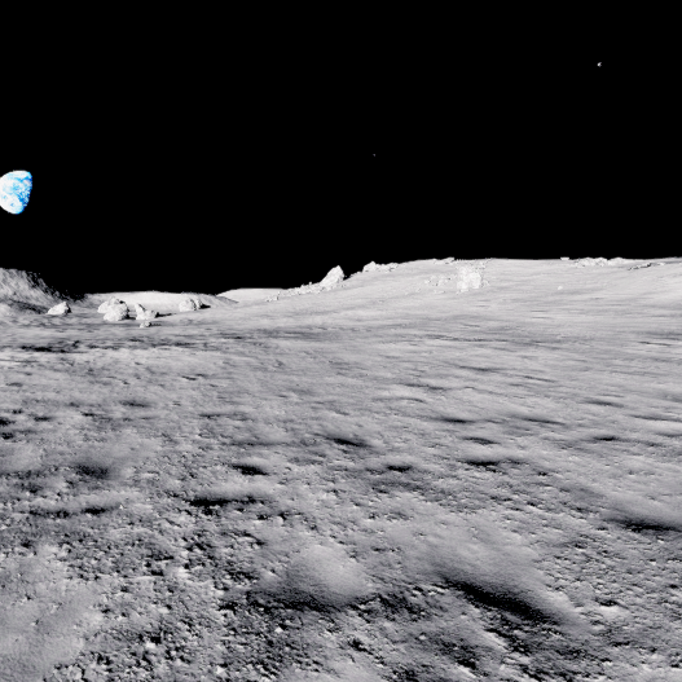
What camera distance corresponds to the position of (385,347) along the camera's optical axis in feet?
62.6

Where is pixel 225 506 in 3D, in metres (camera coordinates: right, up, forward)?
(-1.47, -2.10, 5.33)

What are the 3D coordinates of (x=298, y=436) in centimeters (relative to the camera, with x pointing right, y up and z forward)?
(-82, -181, 792)

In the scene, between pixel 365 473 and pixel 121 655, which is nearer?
pixel 121 655

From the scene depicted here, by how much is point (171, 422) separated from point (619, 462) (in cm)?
830

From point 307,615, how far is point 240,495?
2.39 metres

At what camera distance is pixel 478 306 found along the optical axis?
3429 cm

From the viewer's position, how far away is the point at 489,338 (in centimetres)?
2031

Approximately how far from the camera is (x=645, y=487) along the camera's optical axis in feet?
19.2

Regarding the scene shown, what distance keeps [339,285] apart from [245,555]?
5593 centimetres

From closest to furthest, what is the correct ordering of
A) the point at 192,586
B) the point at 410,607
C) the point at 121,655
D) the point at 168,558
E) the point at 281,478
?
the point at 121,655 < the point at 410,607 < the point at 192,586 < the point at 168,558 < the point at 281,478

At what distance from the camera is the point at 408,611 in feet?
11.7

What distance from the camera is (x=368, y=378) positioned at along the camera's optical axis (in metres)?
12.9

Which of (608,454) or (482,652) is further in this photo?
(608,454)

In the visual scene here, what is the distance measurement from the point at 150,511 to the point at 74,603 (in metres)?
1.59

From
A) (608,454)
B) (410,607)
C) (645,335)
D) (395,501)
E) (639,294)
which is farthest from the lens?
(639,294)

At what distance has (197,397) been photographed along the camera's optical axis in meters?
10.9

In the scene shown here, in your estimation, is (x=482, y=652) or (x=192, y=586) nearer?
(x=482, y=652)

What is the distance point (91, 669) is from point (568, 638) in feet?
11.6

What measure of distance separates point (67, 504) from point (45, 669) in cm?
285

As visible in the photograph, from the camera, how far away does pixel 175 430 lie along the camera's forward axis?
8340mm

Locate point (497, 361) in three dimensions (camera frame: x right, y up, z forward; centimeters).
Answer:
(565, -74, 1506)

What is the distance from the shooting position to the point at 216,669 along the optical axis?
3.00 meters
